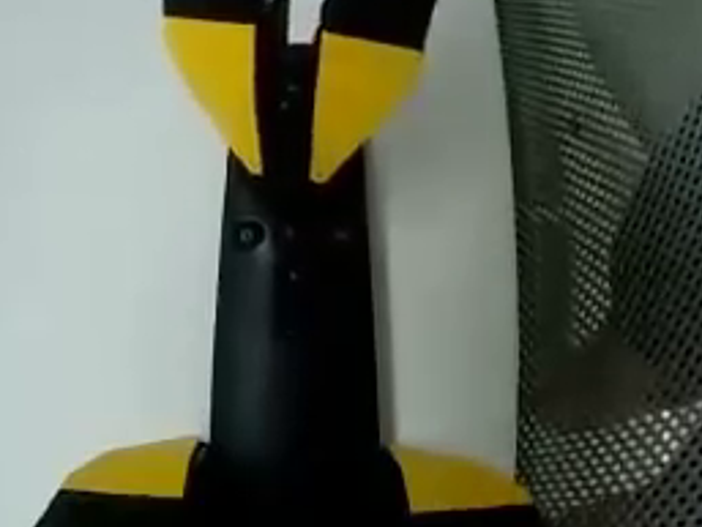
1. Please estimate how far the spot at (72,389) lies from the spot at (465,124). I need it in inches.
Approximately 5.5 inches
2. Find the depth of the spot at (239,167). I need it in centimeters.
Approximately 15.6 centimeters
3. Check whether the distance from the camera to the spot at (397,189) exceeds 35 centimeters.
No
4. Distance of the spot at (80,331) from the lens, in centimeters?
Approximately 14.2 centimeters
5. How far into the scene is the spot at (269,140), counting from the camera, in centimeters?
Approximately 14.2 centimeters
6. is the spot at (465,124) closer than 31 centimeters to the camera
Yes
